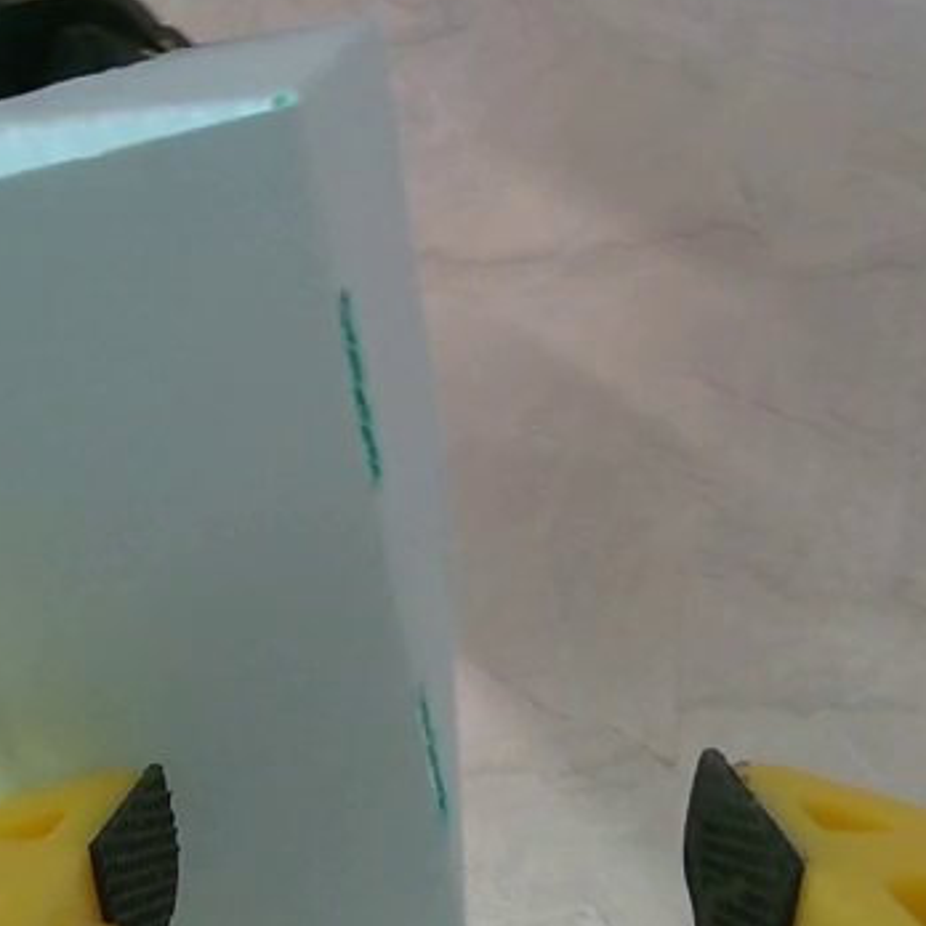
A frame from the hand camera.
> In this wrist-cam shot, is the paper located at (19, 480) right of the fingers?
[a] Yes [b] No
b
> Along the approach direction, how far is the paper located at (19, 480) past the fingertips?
0.009 m
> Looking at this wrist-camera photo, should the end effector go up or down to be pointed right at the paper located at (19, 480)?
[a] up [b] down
a
